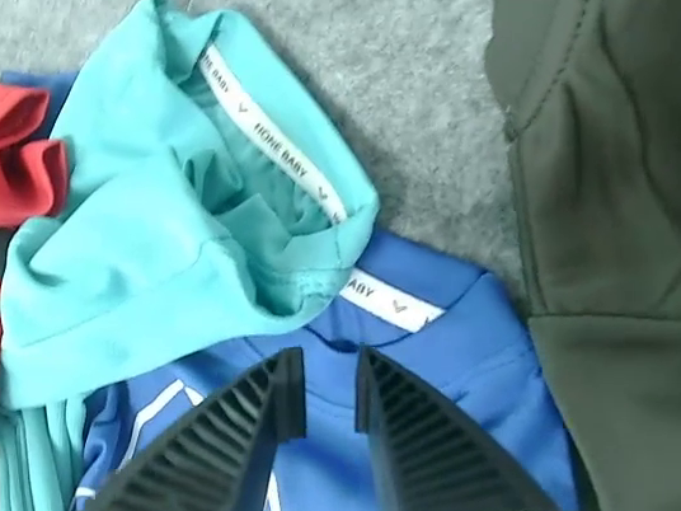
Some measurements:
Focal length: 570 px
**Question:** From where this photo was taken, how far away is the surface at (198,117) (centimeters)?
**Answer:** 21.5 cm

**Question:** Is the distance from the camera to the surface at (666,357) greater than the distance to the surface at (114,113)? Yes or no?
**Answer:** no

**Question:** what is distance of the surface at (132,54) to the camera
Measure in centimeters.
**Answer:** 21.7 cm

**Question:** Is the surface at (85,37) nearer to the point the photo was taken from than the surface at (167,359)? Yes or no?
**Answer:** no

**Question:** Along the viewing direction, how far away is the surface at (32,60) (centimeters)?
**Answer:** 28.7 cm

**Question:** Measure the surface at (198,117) to the surface at (85,37), straight line. Measure in centimeters.
**Answer:** 9.9 cm

